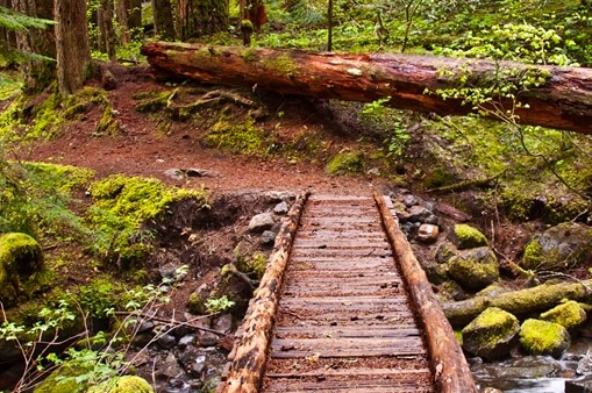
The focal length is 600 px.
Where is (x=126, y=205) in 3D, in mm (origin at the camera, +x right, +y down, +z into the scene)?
(-2581, 152, 9653)

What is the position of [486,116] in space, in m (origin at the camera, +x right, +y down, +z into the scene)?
(3.29, -1.38, 10.13)

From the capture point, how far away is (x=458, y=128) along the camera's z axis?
1055 cm

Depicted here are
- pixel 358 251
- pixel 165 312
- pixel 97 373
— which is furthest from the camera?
pixel 165 312

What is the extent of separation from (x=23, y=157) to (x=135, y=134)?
6.44 ft

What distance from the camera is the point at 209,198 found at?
31.6 ft

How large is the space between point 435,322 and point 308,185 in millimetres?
5762

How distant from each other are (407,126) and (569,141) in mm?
2808

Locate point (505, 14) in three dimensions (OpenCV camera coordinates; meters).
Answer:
(4.52, -3.93, 12.77)

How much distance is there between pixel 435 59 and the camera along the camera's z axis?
960 cm

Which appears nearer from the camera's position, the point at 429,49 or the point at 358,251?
the point at 358,251

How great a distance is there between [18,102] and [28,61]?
121 centimetres

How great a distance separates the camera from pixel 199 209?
9.53 metres

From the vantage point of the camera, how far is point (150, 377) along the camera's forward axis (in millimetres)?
7681

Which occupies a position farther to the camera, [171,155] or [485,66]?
[171,155]

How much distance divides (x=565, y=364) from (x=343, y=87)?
19.1ft

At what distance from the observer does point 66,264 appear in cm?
895

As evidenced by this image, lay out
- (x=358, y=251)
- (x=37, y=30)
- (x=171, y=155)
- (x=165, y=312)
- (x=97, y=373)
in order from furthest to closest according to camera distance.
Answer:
(x=37, y=30)
(x=171, y=155)
(x=165, y=312)
(x=358, y=251)
(x=97, y=373)

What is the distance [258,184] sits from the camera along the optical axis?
10081 mm

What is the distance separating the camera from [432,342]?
430cm

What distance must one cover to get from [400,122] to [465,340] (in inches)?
189

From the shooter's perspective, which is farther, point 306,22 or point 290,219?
point 306,22

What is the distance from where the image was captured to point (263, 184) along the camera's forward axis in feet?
33.1
